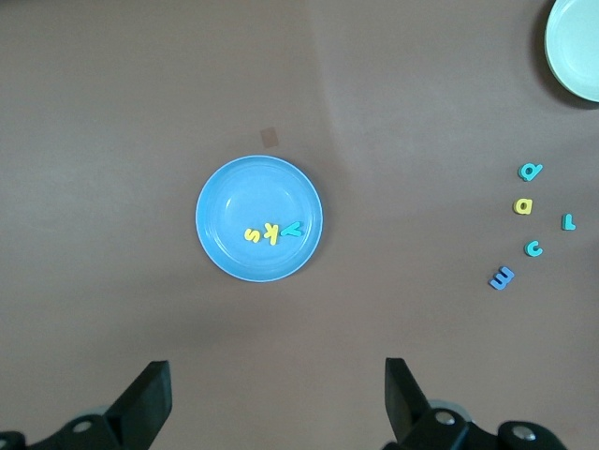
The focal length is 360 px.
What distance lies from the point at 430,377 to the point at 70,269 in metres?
0.635

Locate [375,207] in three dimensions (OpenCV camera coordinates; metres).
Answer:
(0.118, -0.034, 0.585)

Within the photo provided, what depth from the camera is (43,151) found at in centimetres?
58.7

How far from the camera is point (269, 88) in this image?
22.39 inches

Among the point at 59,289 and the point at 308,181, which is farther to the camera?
the point at 59,289

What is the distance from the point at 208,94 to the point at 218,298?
331 mm

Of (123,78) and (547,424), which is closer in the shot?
(123,78)

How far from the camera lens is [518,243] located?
585 millimetres

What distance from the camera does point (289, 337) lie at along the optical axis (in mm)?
611

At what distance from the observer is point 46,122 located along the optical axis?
582mm

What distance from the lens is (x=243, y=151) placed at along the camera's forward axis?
0.580 m

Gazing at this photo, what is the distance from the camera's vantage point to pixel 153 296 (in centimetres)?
60.9

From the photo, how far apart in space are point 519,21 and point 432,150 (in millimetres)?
232

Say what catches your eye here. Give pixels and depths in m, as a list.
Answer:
- blue plate (245, 192): 0.582 m

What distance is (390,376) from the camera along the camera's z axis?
0.450 ft

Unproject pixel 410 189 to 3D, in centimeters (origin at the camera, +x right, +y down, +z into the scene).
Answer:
(17.3, -6.3, 58.0)

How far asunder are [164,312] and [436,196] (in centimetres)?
49.0
